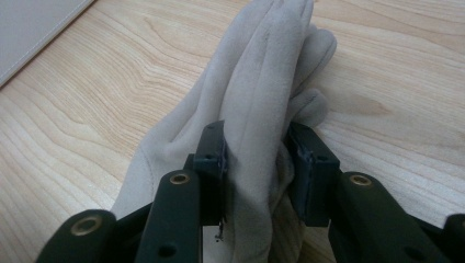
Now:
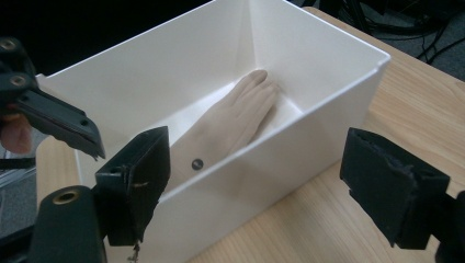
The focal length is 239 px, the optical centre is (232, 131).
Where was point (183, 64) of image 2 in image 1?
out of view
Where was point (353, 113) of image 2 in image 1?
out of view
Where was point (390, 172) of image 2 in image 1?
on the gripper
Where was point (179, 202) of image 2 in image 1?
out of view
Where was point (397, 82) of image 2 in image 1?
out of view
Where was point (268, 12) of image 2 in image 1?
out of view
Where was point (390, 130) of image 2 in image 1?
out of view
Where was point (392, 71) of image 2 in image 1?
out of view
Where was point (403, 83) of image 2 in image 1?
out of view
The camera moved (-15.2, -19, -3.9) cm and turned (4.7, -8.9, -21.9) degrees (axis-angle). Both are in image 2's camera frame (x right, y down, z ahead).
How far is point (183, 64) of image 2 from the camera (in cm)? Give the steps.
In image 1: out of view, so can't triangulate
Estimated depth ≈ 33.4 cm
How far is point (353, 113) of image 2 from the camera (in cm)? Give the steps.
In image 1: out of view, so can't triangulate
Estimated depth ≈ 21.6 cm
